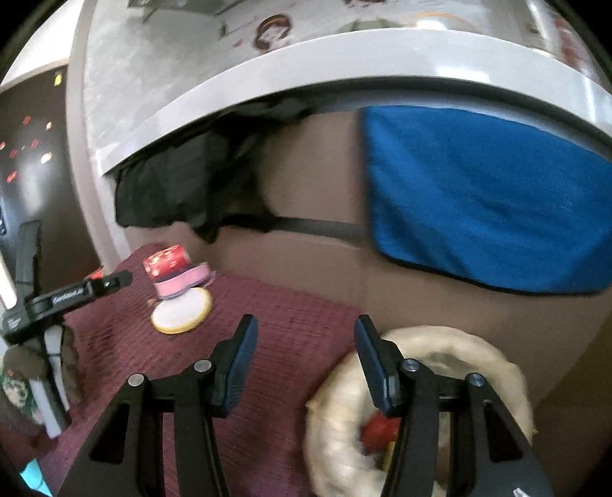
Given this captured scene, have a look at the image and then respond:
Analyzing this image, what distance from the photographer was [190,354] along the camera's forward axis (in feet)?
0.873

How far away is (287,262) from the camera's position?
1.139 ft

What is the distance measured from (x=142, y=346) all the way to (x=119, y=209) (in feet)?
1.547

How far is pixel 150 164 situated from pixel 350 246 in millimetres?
447

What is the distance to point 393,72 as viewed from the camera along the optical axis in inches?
5.55

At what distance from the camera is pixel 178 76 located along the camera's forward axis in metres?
0.729

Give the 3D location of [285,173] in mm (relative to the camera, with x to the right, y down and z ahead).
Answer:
(-24, -105, 274)

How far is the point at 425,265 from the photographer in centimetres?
22.6

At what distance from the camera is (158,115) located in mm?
300

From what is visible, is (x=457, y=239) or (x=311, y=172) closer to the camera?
(x=457, y=239)

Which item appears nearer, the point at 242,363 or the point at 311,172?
the point at 242,363

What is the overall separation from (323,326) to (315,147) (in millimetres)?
217

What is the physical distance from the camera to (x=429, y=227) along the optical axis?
200 mm

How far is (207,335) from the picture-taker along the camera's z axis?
29.7 cm

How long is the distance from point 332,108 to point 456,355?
31.6 cm

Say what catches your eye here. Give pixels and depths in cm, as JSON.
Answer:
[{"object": "cream plastic-lined bin", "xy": [468, 347], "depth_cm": 22.1}]

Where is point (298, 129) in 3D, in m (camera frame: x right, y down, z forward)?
(-0.007, -0.146, 0.235)

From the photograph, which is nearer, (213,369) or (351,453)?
(213,369)
